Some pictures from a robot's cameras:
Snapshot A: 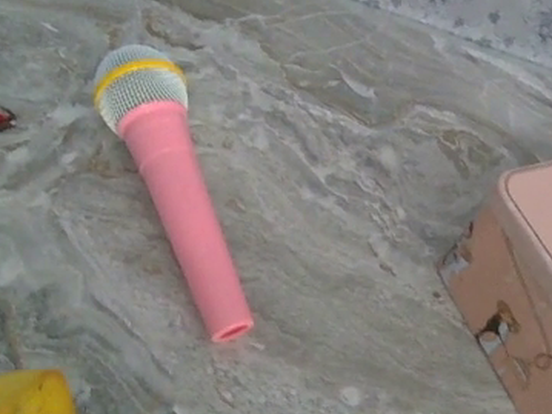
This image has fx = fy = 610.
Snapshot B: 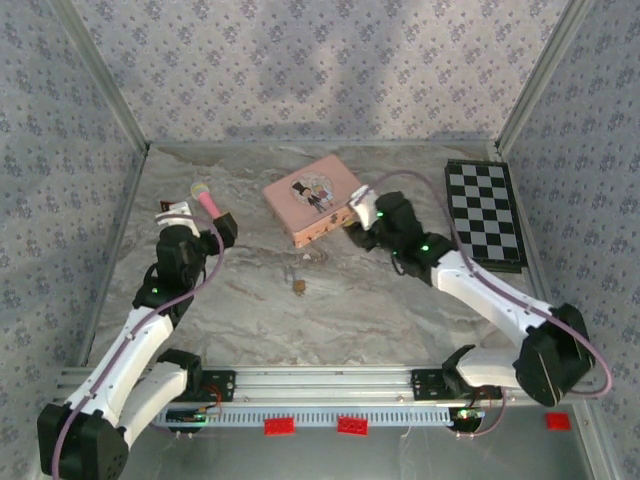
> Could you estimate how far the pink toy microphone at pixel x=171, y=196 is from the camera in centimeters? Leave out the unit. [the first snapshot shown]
32.5
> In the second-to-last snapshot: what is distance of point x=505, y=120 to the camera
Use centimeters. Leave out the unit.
46.9
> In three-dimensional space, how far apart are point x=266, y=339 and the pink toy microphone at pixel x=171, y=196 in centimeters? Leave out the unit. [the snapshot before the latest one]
8.9
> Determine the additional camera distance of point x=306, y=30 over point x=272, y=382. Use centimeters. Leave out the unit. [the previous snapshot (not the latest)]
17.5
